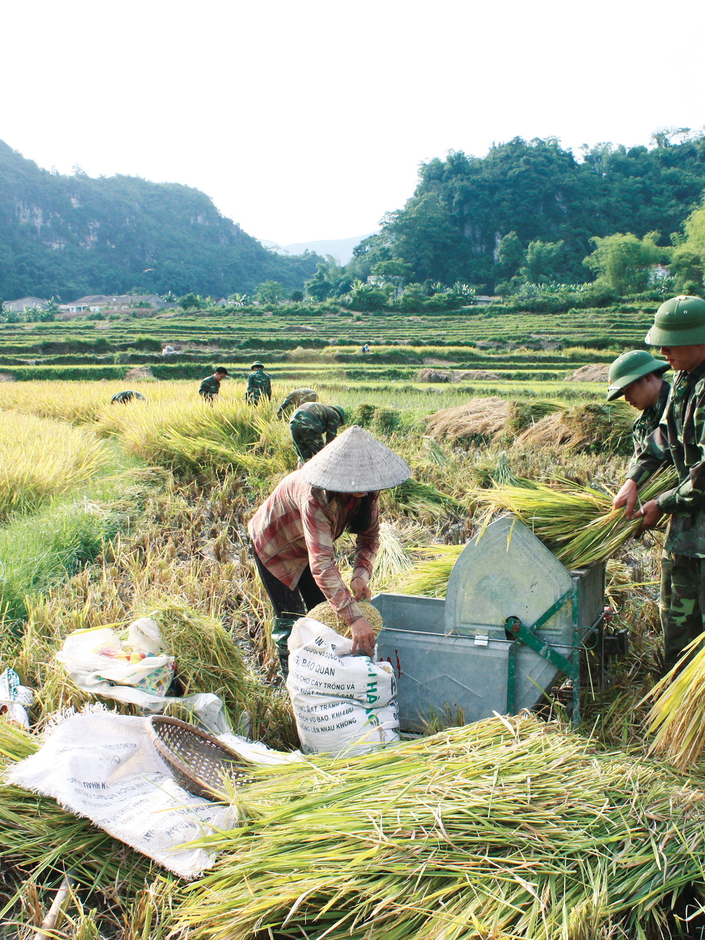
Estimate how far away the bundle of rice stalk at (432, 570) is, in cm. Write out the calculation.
Opposite edges: (390, 589), (464, 545)
Real span ≈ 37.7 cm
Span in the image = √((464 − 390)² + (589 − 545)²) = 86 px
Focal length ≈ 730 px
Depth = focal length × real span ÷ span in the image = 730 × 37.7 ÷ 86 = 320.0 cm
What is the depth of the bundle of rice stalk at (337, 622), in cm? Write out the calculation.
Opposite edges: (306, 615), (380, 614)
Real span ≈ 25.9 cm
Span in the image = √((380 − 306)² + (615 − 614)²) = 74 px
Depth = focal length × real span ÷ span in the image = 730 × 25.9 ÷ 74 = 255.5 cm
